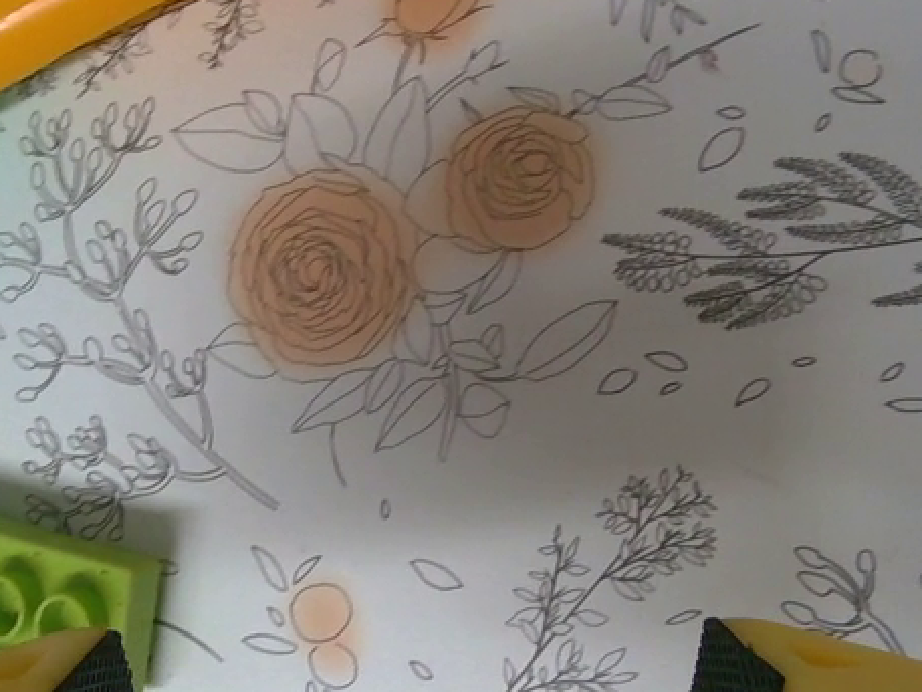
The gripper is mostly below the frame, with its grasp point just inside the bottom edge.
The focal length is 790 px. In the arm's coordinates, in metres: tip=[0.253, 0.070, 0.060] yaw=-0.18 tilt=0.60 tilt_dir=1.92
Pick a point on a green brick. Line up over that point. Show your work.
Green brick: pixel (15, 586)
Going straight down, the gripper lands at: (500, 580)
Error right in the picture: about -0.096 m
Error up in the picture: about -0.004 m
Picture right, in the arm's axes = (cos(yaw), sin(yaw)) = (cos(-0.18), sin(-0.18)) = (0.984, -0.179)
Picture up, in the arm's axes = (-sin(yaw), cos(yaw)) = (0.179, 0.984)
Move = error right * picture right + error up * picture up = -0.096 * (0.984, -0.179) + (-0.004) * (0.179, 0.984) = (-0.095, 0.013) m
New position = tip + move = (0.253, 0.070) + (-0.095, 0.013) = (0.158, 0.083) m
Length of the move = sqrt((-0.095)^2 + 0.013^2) = 0.096 m
Lined up before the move (within 0.02 m)? 0.096 >= 0.02, so no
